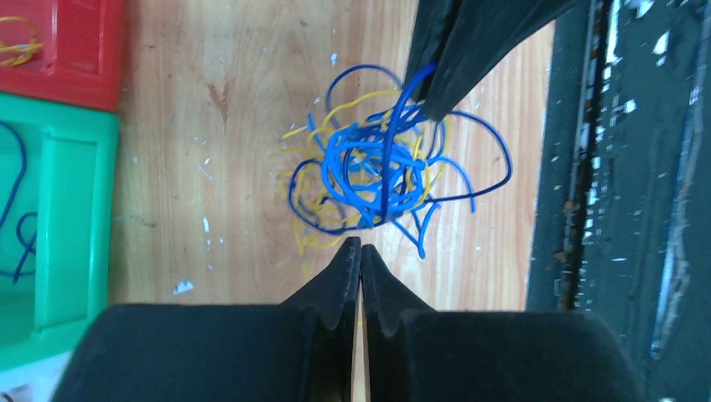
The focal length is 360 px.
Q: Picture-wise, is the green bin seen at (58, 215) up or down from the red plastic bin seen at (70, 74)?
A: Down
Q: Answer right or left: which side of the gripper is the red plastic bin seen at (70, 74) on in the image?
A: Left
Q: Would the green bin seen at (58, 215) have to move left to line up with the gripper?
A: No
